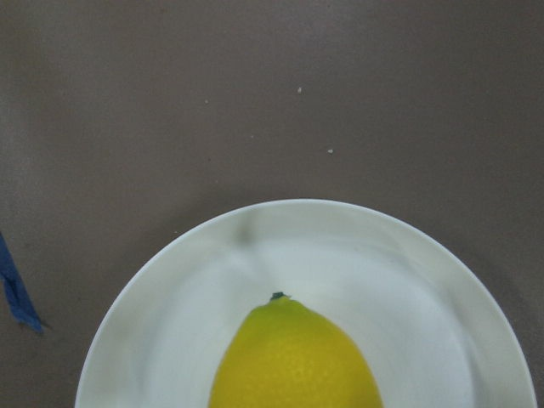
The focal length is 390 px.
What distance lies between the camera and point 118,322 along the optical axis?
161 millimetres

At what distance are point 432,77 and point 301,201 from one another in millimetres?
89

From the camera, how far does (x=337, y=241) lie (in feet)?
0.552

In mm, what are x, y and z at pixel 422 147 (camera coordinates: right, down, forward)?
(69, -27, 182)

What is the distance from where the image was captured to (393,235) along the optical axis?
164mm

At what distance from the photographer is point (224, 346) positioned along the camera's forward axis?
16.7 centimetres

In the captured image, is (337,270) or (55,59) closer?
(337,270)

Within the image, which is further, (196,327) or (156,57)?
(156,57)

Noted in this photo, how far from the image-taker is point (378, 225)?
0.163 metres

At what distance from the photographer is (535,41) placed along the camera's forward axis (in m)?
0.186

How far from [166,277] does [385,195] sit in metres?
0.103

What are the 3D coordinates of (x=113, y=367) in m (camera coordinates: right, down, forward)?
(-0.065, 0.066, 0.161)

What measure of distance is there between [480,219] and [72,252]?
0.186m

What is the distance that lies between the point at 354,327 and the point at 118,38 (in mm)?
173

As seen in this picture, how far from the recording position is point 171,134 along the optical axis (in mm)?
185

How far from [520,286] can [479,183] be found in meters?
0.049

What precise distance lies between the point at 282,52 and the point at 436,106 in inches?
3.01

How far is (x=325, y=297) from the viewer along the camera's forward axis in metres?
0.169

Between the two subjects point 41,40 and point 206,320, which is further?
point 41,40

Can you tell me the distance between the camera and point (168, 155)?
18.4 centimetres

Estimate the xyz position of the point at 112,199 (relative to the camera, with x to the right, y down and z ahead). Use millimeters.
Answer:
(-74, -3, 182)
